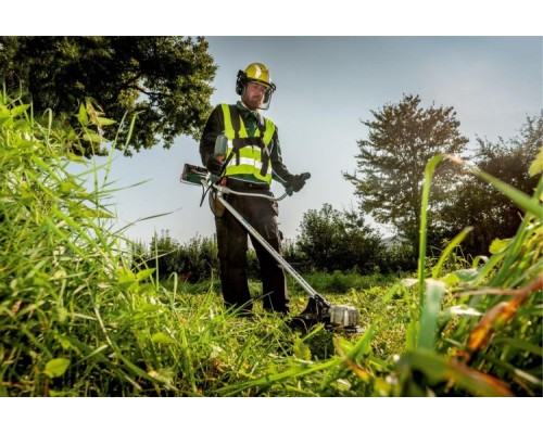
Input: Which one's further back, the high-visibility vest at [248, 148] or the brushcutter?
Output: the high-visibility vest
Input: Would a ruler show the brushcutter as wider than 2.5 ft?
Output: no
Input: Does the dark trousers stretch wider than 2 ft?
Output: no
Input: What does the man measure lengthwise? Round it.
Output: 6 ft
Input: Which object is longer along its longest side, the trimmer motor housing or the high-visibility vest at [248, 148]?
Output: the high-visibility vest
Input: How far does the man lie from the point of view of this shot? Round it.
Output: 13 ft
